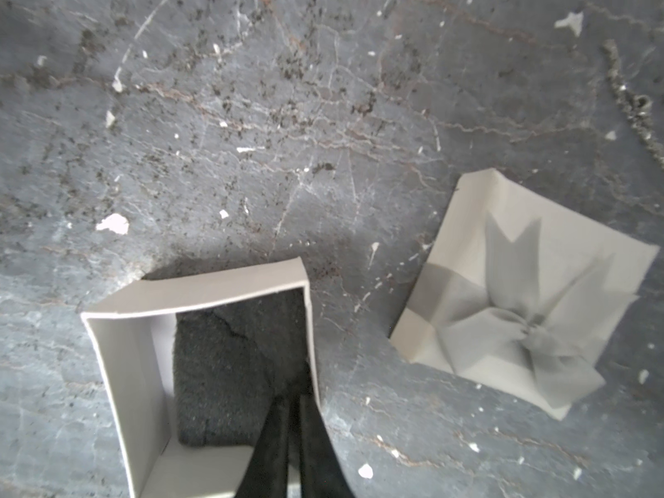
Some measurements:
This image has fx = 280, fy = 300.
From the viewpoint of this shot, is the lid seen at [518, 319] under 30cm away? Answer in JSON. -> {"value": true}
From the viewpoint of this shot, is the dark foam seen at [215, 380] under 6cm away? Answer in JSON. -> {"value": false}
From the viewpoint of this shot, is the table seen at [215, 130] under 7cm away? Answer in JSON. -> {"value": false}
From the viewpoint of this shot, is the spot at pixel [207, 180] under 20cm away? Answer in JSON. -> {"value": true}
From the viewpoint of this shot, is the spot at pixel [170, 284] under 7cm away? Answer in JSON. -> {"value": false}
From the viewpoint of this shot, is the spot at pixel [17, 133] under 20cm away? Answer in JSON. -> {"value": true}
